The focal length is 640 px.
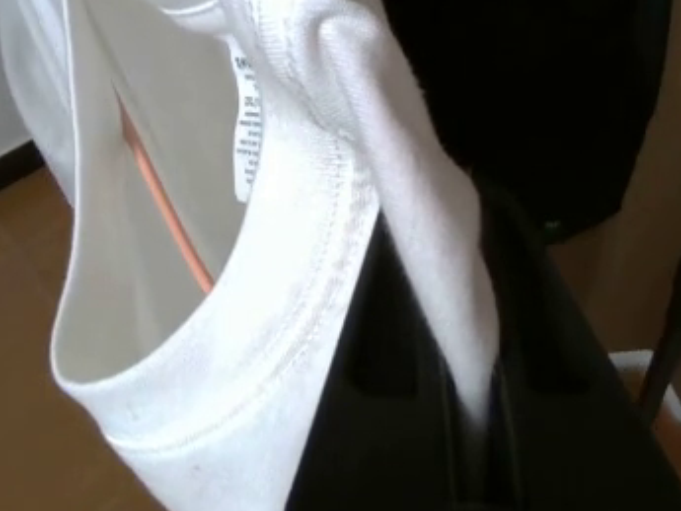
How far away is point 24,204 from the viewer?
193.5 centimetres

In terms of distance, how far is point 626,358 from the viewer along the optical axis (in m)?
1.24

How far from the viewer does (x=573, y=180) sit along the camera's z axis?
0.60m

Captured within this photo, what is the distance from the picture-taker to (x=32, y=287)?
1.71 meters

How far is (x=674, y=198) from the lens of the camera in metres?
0.93

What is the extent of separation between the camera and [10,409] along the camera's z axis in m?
1.47

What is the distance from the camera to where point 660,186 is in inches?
36.29
